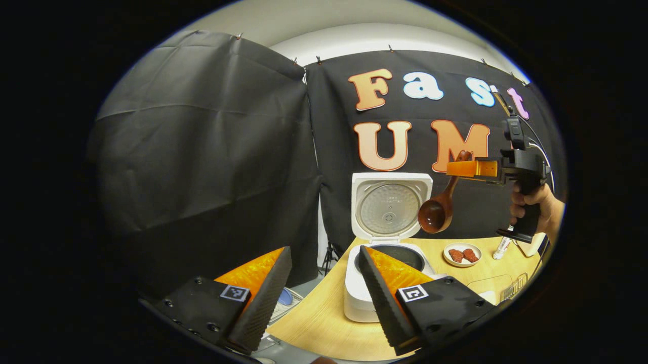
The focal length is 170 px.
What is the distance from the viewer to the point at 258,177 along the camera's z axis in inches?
26.69

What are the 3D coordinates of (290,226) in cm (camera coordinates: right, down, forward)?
(-18.9, 27.0, 88.0)

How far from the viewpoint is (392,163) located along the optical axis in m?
0.85

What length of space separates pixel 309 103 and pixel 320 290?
4.044 ft

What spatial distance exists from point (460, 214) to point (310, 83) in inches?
56.12

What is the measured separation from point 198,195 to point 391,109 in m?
1.04

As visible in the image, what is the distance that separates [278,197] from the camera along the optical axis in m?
0.80

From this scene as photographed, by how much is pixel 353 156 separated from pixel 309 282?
134.9 centimetres

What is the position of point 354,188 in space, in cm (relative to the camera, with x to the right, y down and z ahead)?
(8.7, 1.2, 45.2)

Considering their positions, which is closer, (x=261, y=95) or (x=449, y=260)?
(x=449, y=260)

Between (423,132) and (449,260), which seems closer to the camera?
(449,260)

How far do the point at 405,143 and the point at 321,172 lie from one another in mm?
587

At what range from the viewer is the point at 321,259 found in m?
1.37

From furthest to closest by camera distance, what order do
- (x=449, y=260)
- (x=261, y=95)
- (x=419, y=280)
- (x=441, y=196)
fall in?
(x=261, y=95) > (x=449, y=260) > (x=441, y=196) > (x=419, y=280)

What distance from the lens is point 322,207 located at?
1148mm

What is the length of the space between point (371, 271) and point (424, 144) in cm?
85.7

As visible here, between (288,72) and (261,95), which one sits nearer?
(261,95)

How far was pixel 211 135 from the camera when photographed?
47.1cm

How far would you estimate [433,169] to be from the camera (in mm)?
721

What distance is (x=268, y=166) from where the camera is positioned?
0.73 m

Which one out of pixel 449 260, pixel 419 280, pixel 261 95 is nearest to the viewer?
pixel 419 280

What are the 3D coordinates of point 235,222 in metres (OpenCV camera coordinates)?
(-0.362, 0.174, 0.573)

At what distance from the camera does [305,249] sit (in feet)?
3.44
